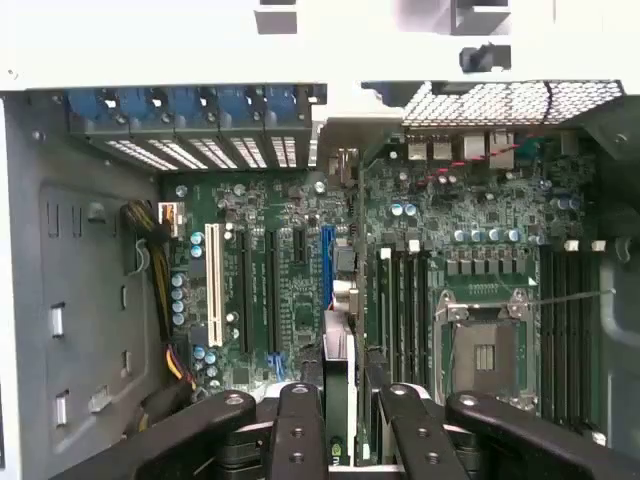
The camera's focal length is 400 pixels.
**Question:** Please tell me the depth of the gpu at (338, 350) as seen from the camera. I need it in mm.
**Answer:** Roughly 140 mm.

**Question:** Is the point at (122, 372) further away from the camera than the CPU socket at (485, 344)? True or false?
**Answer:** False.

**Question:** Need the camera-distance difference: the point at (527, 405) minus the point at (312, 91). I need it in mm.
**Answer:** Roughly 115 mm.

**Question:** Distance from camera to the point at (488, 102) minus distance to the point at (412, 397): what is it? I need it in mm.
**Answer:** Roughly 99 mm.

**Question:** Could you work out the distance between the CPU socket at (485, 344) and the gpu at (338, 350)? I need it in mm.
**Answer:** Roughly 196 mm.

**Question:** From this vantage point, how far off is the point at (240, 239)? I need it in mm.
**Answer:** Roughly 281 mm.

